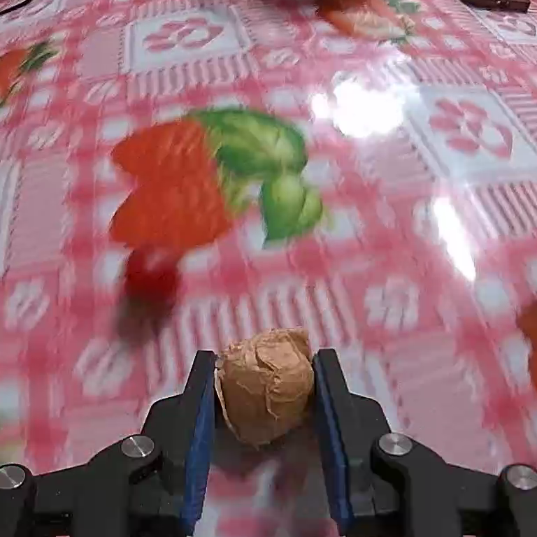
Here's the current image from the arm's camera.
Set the gripper width for the cherry tomato at 152,276: how wide is it? -> 1.7 cm
Checking: how far is the cherry tomato at 152,276 from my camera right now? -> 12.7 cm
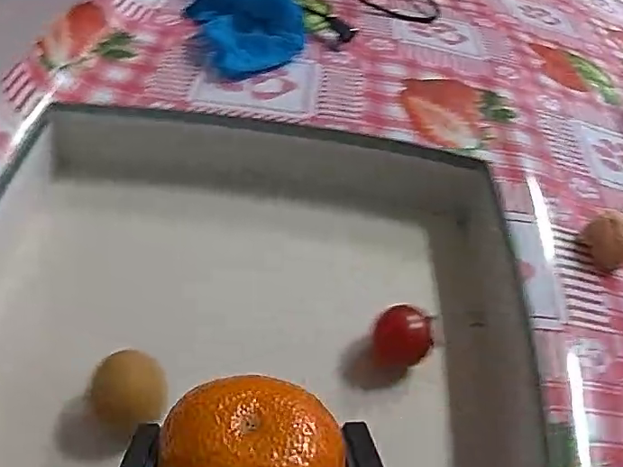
Set the gripper width for the tomato at 405,330: how wide is it? -> 2.2 cm
Checking: how far is the tomato at 405,330 from my camera right now? -> 18.9 cm
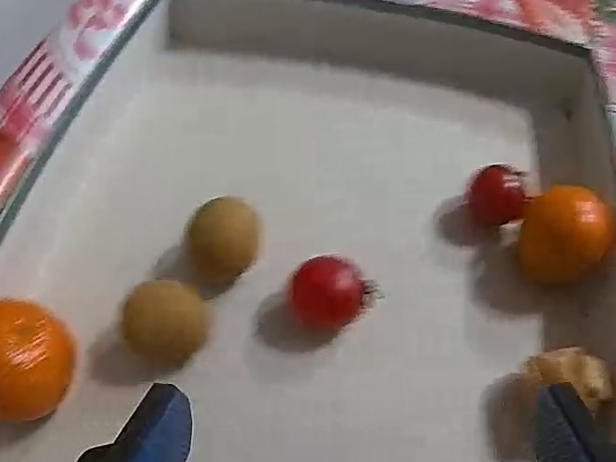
Set the gripper width for the small red fruit at 494,194: how wide is it? -> 2.2 cm
Checking: how far is the small red fruit at 494,194 from my camera right now? -> 19.8 cm
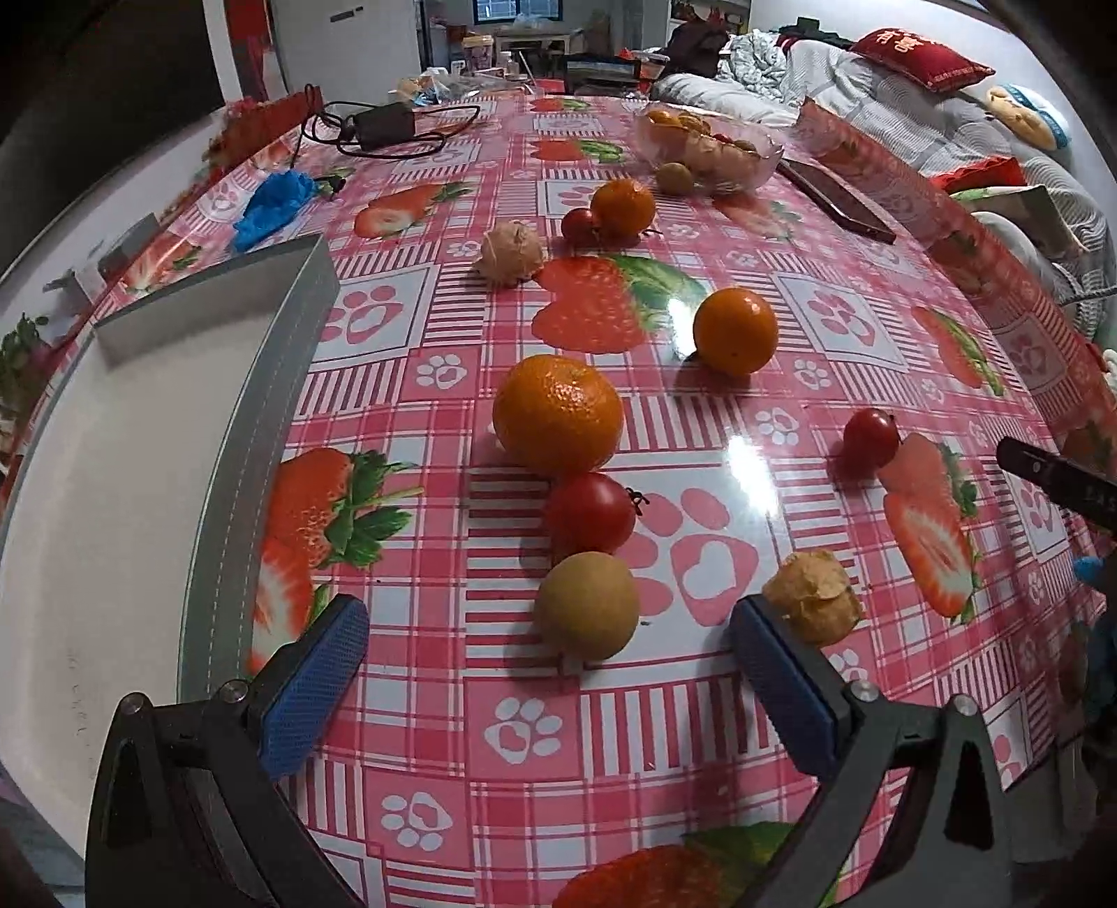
Set the gripper width for the yellow-green fruit at 587,603: how wide is it? -> 2.5 cm
Checking: how far is the blue cloth at 277,200 from my camera right now? -> 25.4 cm
